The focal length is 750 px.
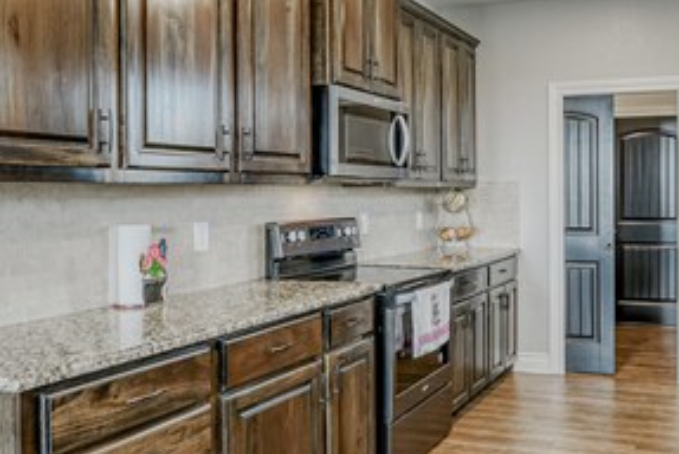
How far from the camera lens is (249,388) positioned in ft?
8.46

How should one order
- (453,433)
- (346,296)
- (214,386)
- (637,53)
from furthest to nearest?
(637,53)
(453,433)
(346,296)
(214,386)

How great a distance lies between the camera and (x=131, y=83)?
8.19ft

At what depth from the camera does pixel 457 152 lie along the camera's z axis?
5171mm

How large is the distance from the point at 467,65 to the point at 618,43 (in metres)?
1.09

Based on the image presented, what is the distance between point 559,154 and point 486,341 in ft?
4.81

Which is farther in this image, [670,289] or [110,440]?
[670,289]

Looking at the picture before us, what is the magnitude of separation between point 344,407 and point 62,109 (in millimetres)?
1579

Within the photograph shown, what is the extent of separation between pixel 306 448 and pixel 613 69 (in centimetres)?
347

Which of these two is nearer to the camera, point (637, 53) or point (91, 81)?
point (91, 81)

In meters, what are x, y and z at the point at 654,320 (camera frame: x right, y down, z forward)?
(3.04, 0.92, 6.91)

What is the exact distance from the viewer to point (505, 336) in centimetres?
514

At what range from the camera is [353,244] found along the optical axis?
4322 mm

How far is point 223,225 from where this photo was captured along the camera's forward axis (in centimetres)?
347

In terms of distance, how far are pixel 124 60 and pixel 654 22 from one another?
375cm

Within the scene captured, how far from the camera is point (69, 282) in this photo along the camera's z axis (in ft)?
9.05

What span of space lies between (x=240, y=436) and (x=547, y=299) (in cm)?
329

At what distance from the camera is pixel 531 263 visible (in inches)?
211

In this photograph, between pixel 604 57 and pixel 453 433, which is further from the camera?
pixel 604 57

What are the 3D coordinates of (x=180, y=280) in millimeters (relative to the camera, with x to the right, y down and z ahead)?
(-610, 210, 3238)

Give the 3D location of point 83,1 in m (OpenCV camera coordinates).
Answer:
(-0.71, -0.66, 2.34)

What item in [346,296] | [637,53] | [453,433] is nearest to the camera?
[346,296]

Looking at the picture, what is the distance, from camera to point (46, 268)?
8.81ft
